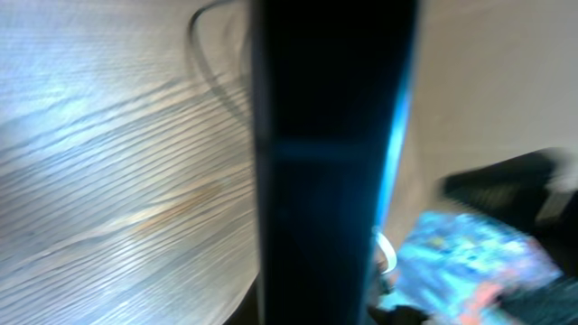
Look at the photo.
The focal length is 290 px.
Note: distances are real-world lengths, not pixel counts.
The Euclidean distance from pixel column 185, row 157 to pixel column 528, row 57 measures 84.5 centimeters.
The straight-line distance between pixel column 499, row 96 and pixel column 110, row 112 is 90.3 centimeters.
The camera's distance to pixel column 110, row 112 comes out to 28.4 centimeters.
